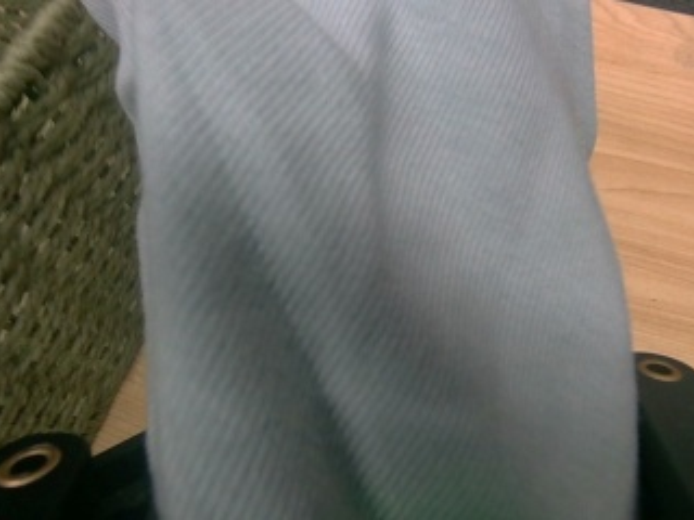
pixel <124, 235> ↔ the cloth near <374, 269> distance: 14 cm.
lens-to-cloth near <374, 269> distance: 6 cm.
pixel <441, 447> camera distance: 6 cm.
pixel <510, 380> camera range: 6 cm.
pixel <393, 401> observed depth: 6 cm.
pixel <653, 328> to pixel <441, 447> dist: 19 cm.
